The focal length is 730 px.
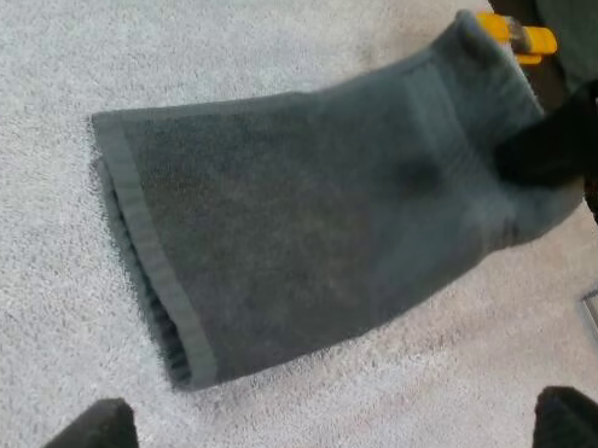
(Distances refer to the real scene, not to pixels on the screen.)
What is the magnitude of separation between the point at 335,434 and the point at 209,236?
0.403ft

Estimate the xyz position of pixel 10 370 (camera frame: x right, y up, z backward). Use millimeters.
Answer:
(-117, -59, -298)

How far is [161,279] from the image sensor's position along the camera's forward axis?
0.34m

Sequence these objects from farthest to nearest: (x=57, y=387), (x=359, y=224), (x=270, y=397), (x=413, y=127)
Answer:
(x=413, y=127) > (x=359, y=224) > (x=270, y=397) > (x=57, y=387)

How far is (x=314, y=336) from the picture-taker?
0.39m

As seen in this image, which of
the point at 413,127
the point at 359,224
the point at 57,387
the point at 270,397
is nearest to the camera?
the point at 57,387

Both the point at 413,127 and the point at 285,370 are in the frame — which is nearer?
the point at 285,370

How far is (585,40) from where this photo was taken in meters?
1.11

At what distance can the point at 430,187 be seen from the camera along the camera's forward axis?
49.2 centimetres

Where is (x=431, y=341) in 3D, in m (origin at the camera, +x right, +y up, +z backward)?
(0.082, -0.073, -0.452)

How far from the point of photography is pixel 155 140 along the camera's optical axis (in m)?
0.37

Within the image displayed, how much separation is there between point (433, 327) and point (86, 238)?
0.22m

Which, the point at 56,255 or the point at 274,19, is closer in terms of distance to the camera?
the point at 56,255

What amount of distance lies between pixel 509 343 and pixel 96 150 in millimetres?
297

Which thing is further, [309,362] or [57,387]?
[309,362]

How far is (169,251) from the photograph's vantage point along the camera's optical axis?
0.35 meters

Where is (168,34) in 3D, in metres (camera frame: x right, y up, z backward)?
(-0.075, 0.109, -0.432)

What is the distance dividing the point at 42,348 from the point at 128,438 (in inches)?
9.22

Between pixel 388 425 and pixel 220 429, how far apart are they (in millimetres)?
108

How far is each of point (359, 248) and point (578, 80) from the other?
830 millimetres

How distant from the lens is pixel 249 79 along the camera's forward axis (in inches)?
17.93

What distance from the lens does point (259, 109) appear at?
44.0cm

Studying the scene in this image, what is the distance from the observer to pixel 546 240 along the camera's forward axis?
571 millimetres
